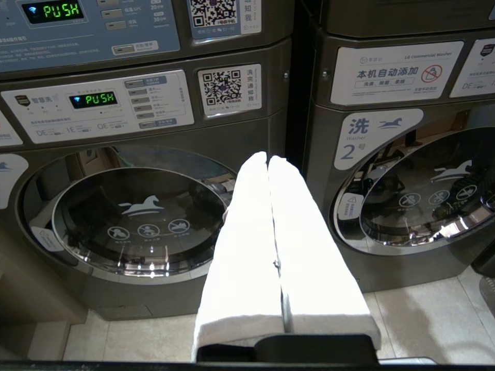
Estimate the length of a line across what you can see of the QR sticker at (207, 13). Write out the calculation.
Physical size ≈ 6.3 cm
Endpoints: (191, 13), (237, 13)
Size in the image = 237 - 191 = 46 px
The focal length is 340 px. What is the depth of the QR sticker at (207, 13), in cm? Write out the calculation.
Distance = focal length × physical size / size in the image = 340 × 6.3 / 46 = 46.6 cm
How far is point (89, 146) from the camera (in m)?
0.595
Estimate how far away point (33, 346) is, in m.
1.173
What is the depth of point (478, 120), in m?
0.658
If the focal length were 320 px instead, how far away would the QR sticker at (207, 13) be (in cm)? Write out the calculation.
Distance = focal length × physical size / size in the image = 320 × 6.3 / 46 = 43.8 cm
